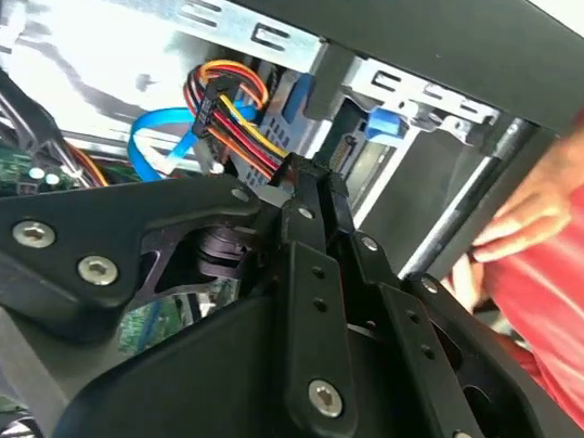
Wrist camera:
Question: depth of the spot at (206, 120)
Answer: roughly 17.5 cm

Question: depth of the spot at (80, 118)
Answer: roughly 28.4 cm

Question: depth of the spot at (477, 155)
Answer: roughly 20.8 cm

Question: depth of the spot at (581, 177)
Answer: roughly 50.6 cm

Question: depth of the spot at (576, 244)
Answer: roughly 61.8 cm

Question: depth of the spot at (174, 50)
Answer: roughly 27.9 cm

